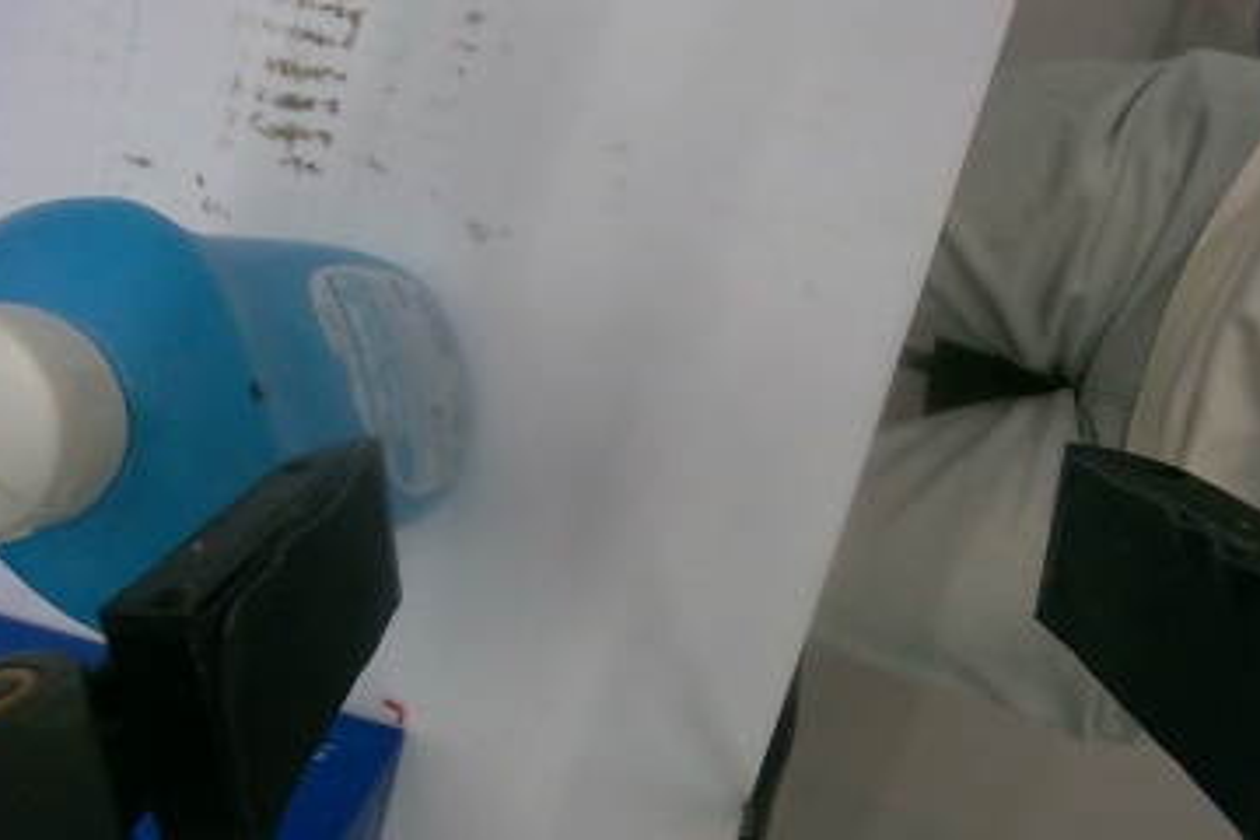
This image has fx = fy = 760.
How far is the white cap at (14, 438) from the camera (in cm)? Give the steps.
Real span ≈ 3.1 cm
Edge pixels: (14, 306), (14, 537)
Apparent span = 537 − 306 = 231 px
Distance from the camera = focal length × real span ÷ apparent span = 760 × 3.1 ÷ 231 = 10.2 cm
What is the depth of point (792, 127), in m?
0.274
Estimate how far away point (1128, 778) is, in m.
0.966
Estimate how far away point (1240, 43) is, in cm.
93.2
